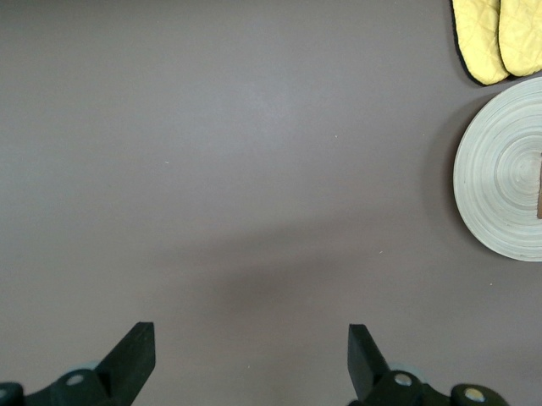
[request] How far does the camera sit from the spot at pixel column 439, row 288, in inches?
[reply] around 22.9 in
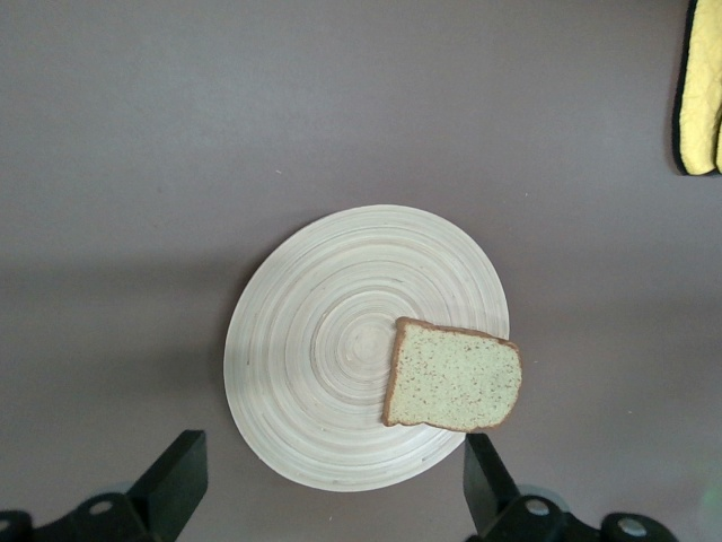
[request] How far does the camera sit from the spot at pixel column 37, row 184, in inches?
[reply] around 13.6 in
